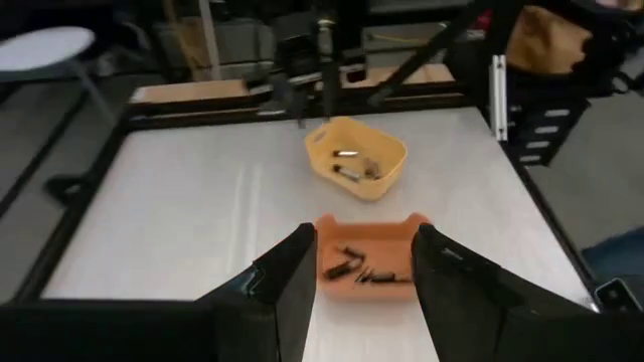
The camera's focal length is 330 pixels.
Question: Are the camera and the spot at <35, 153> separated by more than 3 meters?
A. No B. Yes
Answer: A.

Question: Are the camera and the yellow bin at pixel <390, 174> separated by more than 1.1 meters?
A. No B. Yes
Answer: A.

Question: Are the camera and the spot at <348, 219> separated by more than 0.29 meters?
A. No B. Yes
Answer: B.

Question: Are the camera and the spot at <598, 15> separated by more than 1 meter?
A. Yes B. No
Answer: B.

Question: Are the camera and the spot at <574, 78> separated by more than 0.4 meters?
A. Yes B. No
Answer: A.

